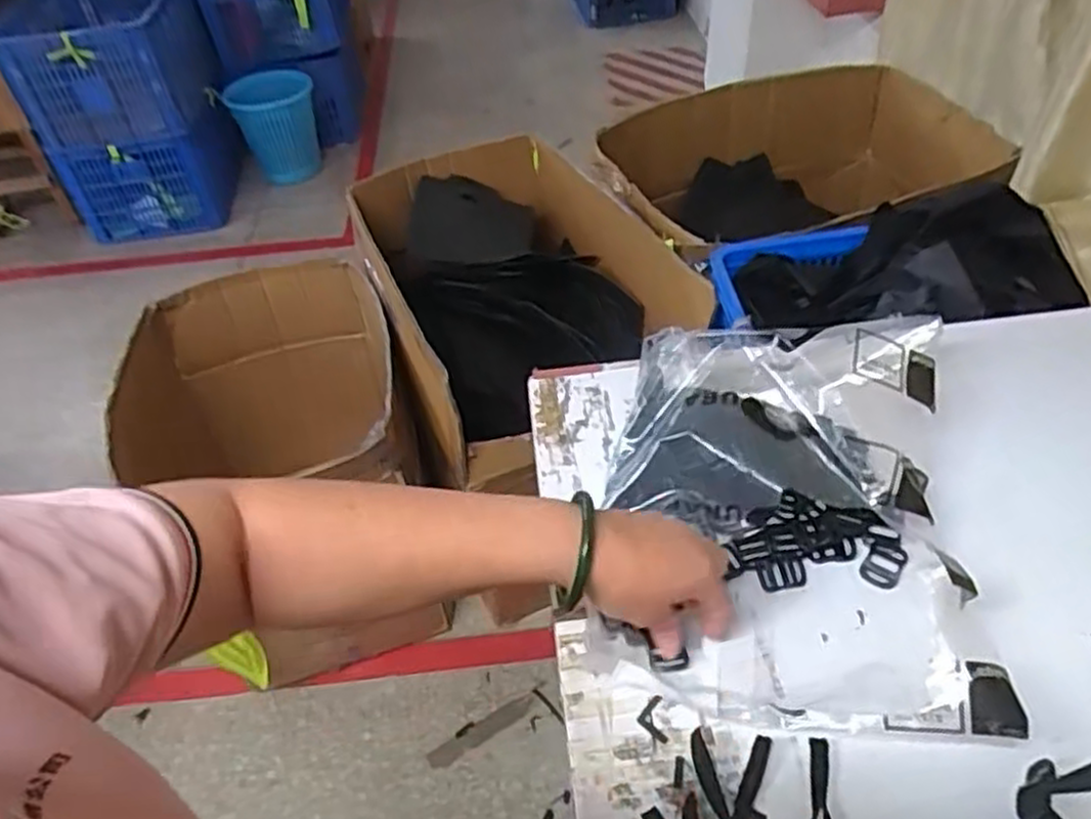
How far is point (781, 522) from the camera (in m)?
0.52
